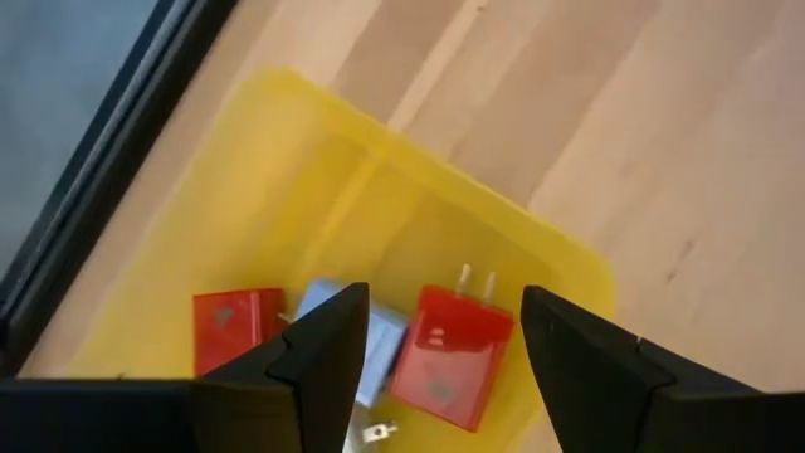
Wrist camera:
Look at the pale lilac block at (376, 352): is the yellow tray at (505, 239) to its left or its right in the photo?
Right.
With respect to the red plug-in block at (449, 356), what is the relative position of the yellow tray at (505, 239) along the camera's left/right, up/down and forward/back axes? Give it in metres. No need to be exact.
0.03 m to the right, 0.05 m up, 0.03 m forward.
Is the red plug-in block at (449, 356) skinnier than 0.02 m? Answer yes or no.
No.
To reach the yellow tray at (505, 239), which vertical direction in the picture must the pale lilac block at (376, 352) travel?
Up.
